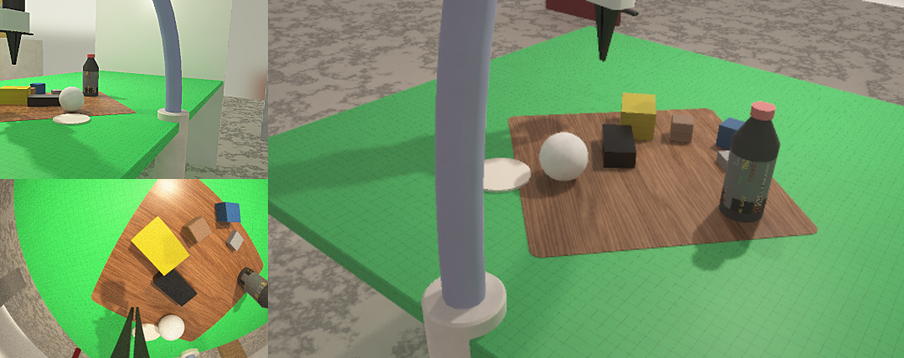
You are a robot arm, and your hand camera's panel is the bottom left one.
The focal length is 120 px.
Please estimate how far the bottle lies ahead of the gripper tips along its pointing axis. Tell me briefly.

Something like 1.1 inches.

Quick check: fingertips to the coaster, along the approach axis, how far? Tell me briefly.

Still 5.0 inches.

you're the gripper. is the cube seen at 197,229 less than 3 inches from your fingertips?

no

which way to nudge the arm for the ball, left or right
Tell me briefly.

Right.

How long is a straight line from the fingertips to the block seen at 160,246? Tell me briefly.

Around 4.2 inches to the block seen at 160,246.

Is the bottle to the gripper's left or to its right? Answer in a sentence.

That's right.

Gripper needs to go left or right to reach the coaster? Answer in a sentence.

The answer is right.

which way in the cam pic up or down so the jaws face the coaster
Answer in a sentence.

Go down.

